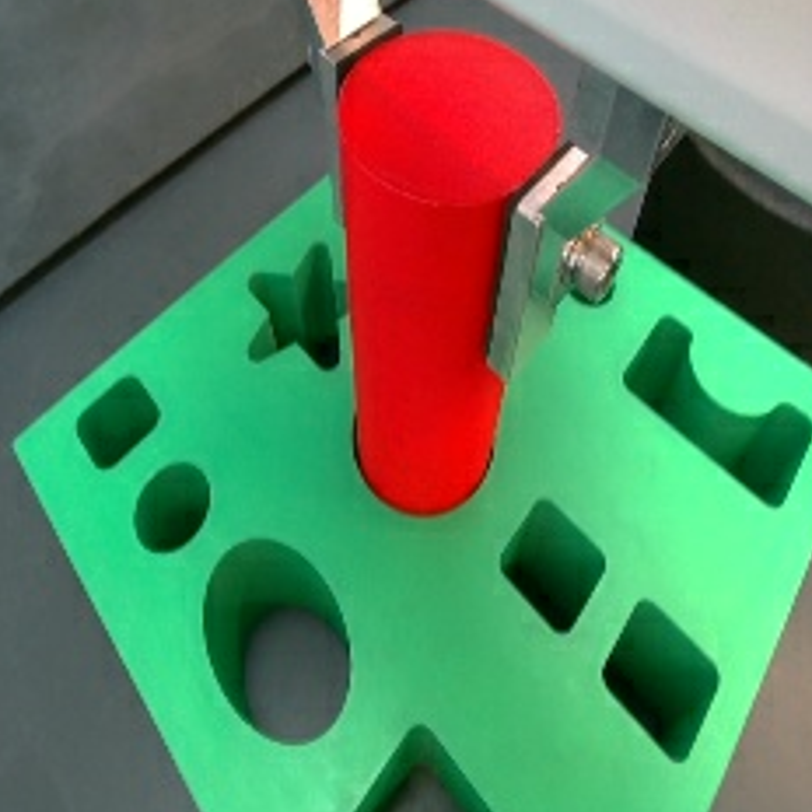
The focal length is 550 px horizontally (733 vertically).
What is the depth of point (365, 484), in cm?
19.2
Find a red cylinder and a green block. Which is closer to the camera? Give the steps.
Red cylinder: at (442, 134), depth ≈ 11.5 cm
Green block: at (596, 631), depth ≈ 16.7 cm
Compare the depths: 11.5 < 16.7
Answer: red cylinder
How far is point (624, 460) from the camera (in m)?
0.194
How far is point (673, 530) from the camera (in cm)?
18.1
